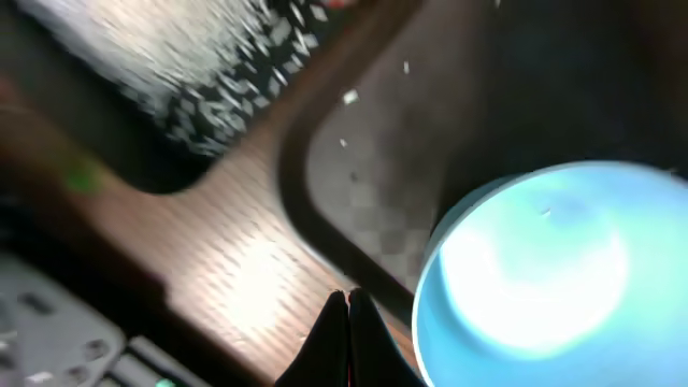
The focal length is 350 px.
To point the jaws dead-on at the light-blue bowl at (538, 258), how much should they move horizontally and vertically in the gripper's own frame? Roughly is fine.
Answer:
Right 0.10 m, down 0.03 m.
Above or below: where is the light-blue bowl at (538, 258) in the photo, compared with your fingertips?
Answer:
Above.
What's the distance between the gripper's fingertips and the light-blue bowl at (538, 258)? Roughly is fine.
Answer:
About 0.12 m.
